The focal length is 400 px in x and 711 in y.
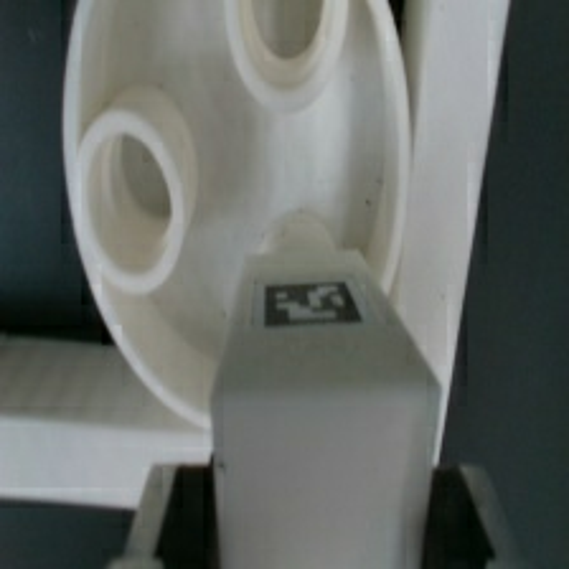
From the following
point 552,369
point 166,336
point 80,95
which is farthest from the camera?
point 552,369

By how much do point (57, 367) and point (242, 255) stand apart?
0.079 meters

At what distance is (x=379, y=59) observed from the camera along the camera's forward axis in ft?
0.401

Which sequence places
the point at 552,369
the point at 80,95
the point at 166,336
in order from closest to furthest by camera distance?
1. the point at 80,95
2. the point at 166,336
3. the point at 552,369

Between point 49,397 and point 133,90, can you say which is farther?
point 49,397

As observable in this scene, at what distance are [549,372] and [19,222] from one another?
0.216 metres

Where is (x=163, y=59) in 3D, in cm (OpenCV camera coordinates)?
(-4.0, -4.0, 13.0)

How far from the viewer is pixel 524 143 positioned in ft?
0.474

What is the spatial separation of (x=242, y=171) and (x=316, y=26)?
0.120ft

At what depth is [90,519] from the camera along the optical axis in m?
0.191

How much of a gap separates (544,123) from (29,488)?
0.670ft

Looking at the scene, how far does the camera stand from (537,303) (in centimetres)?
16.0

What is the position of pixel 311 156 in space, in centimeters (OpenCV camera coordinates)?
(0.8, -2.4, 13.8)

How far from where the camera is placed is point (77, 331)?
0.167m

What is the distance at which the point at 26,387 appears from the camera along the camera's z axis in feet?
0.498

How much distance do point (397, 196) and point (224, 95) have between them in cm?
5.9

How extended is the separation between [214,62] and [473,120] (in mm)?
80

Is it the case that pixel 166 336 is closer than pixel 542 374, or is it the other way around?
pixel 166 336

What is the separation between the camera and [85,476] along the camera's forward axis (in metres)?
0.150

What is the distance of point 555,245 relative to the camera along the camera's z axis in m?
0.154

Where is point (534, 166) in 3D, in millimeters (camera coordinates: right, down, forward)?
(89, -23, 146)

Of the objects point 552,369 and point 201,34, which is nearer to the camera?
point 201,34

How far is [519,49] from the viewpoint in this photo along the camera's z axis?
137 mm
